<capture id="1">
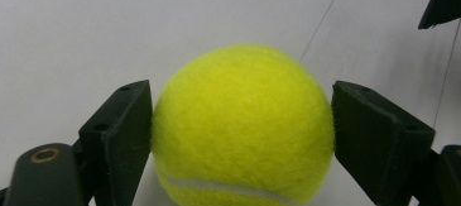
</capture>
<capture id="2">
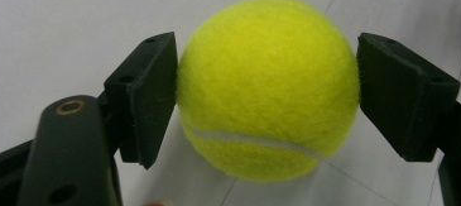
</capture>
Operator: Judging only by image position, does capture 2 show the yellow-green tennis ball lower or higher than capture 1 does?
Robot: Higher
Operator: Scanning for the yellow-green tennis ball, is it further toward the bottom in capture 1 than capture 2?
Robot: Yes
